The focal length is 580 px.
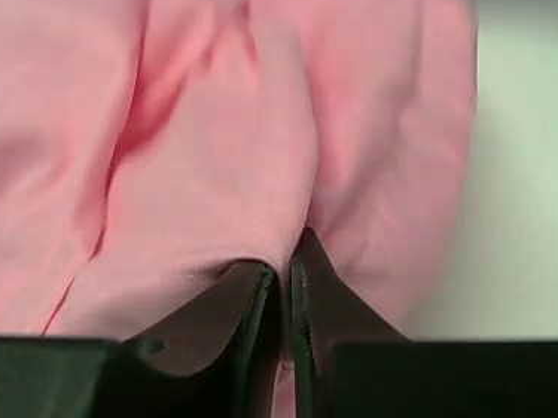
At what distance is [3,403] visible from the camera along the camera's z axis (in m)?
0.03

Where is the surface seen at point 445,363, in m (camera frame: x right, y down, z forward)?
(0.009, 0.009, 0.032)

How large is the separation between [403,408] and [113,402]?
0.060ft

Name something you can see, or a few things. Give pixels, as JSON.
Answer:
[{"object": "fabric", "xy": [194, 107]}]

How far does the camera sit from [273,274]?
0.12m

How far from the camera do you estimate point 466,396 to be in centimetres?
3.1

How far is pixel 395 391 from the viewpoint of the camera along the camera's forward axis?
3.1 cm

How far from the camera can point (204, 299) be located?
3.82 inches

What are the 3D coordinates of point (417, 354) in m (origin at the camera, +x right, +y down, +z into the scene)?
(0.008, 0.008, 0.033)

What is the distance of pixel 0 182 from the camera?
0.22 meters

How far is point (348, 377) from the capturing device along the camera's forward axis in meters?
0.03

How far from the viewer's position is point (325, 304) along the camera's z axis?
9.4 centimetres
